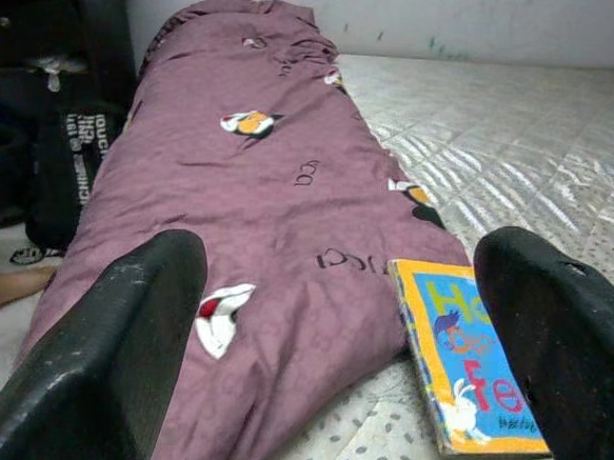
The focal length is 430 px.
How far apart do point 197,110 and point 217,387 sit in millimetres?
641

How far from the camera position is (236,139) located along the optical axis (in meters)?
0.707

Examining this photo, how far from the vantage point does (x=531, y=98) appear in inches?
44.11

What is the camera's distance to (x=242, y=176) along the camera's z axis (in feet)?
1.971

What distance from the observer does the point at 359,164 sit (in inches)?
25.41

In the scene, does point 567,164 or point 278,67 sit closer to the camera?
point 567,164

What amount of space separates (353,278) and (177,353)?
0.290m

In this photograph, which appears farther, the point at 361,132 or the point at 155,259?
the point at 361,132

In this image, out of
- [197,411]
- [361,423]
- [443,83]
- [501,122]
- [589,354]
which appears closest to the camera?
[589,354]

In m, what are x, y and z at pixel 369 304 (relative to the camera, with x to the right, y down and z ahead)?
(0.050, 0.061, 0.349)

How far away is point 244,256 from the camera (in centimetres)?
44.2

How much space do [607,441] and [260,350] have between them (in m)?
0.233

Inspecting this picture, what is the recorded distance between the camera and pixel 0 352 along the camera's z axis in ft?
2.684

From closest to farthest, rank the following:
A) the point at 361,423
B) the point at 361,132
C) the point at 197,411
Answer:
the point at 197,411, the point at 361,423, the point at 361,132

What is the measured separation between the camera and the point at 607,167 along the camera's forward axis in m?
0.773

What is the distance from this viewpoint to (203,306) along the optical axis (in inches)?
14.60

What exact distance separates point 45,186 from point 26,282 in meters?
0.244

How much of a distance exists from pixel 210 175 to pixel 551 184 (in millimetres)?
549

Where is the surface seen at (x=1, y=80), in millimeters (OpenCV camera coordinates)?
(-685, -336, 967)

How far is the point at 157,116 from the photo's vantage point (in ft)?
2.528

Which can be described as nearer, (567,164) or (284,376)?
(284,376)

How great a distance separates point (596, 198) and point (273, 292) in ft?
1.967

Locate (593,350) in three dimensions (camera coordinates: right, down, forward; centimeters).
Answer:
(4.2, 1.8, 6.2)
